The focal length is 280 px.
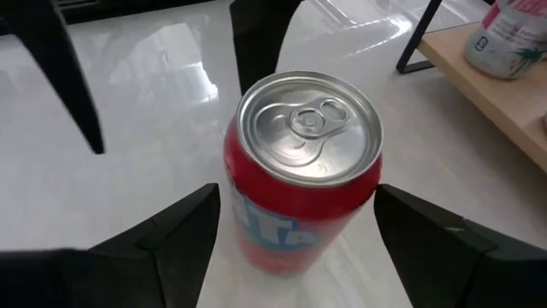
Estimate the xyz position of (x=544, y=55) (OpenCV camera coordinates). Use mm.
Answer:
(221, -81, 224)

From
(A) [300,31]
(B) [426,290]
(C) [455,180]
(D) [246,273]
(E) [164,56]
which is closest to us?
(B) [426,290]

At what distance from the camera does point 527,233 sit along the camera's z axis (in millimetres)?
222

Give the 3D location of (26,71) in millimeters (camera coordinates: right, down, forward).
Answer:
(-251, -85, 281)

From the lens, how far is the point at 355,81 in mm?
310

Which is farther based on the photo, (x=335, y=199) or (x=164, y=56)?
(x=164, y=56)

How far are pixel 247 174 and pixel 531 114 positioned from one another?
25.6 centimetres

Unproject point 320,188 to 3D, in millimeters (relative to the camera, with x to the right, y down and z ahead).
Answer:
(15, 11, 89)

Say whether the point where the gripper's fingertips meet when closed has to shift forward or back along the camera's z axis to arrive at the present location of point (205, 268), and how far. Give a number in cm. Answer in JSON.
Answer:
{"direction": "back", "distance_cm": 2.0}

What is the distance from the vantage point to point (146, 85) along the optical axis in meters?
0.284

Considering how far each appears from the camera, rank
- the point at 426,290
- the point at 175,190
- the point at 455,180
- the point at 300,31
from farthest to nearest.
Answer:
1. the point at 300,31
2. the point at 455,180
3. the point at 175,190
4. the point at 426,290

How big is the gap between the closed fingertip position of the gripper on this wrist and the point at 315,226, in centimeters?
1.6

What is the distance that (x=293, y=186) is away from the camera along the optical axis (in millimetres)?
88

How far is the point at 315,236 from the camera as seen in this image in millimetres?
105

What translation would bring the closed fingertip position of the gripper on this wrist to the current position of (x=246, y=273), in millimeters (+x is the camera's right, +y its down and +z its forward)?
(-28, 65, 87)

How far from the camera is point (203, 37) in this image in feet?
1.108

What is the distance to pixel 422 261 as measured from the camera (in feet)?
0.264

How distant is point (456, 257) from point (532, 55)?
0.813ft

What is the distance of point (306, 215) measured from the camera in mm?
90

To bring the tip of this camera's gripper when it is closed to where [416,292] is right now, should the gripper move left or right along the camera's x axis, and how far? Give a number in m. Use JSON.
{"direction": "right", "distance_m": 0.034}

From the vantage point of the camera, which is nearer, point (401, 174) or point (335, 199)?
point (335, 199)

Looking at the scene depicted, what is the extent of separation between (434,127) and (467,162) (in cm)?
4.6

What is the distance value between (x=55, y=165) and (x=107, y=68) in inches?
4.86

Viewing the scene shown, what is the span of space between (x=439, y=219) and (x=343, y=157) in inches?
1.29

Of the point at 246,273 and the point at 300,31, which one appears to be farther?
the point at 300,31

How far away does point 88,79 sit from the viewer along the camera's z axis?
285 mm
